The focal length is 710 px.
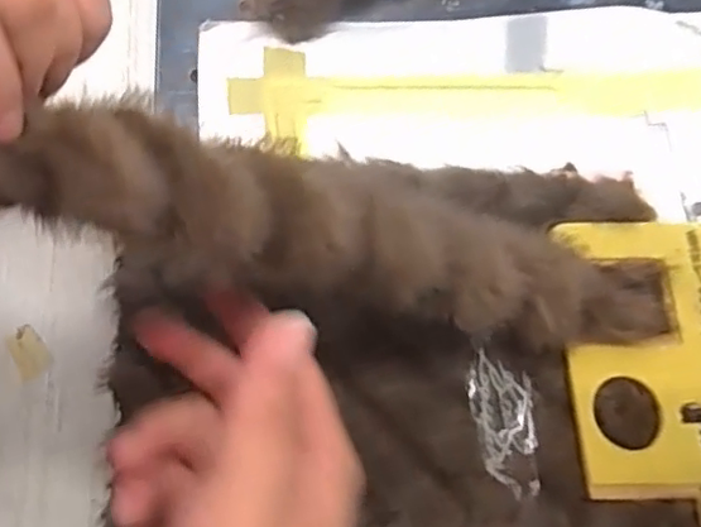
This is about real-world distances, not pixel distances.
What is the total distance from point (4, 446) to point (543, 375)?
264mm

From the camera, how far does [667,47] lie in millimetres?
433

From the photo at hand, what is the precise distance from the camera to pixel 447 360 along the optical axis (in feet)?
1.15

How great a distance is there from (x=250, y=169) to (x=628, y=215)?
225 millimetres

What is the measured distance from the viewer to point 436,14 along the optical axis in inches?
16.37

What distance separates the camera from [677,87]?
1.399 ft

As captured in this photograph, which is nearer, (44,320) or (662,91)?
(44,320)

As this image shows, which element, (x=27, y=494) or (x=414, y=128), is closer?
(x=27, y=494)

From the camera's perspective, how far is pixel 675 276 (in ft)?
1.26

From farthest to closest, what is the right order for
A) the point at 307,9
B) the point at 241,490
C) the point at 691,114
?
the point at 691,114 → the point at 307,9 → the point at 241,490

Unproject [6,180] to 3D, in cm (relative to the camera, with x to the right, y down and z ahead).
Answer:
(-9.7, -2.3, 18.5)

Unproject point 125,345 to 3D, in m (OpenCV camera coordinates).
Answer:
(-0.110, 0.039, 0.336)

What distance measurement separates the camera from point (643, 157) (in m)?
0.41

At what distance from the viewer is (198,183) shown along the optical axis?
0.731ft

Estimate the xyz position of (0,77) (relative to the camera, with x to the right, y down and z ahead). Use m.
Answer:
(-0.091, -0.048, 0.168)

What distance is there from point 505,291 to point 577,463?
0.10 m

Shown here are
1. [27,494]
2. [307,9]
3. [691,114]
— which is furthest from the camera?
[691,114]

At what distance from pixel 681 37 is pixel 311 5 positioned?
0.704ft

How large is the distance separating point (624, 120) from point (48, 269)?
0.32 metres

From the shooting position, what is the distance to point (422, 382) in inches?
13.69

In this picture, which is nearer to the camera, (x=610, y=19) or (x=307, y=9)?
(x=307, y=9)

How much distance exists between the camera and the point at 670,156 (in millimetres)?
416

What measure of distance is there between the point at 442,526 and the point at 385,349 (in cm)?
7.9
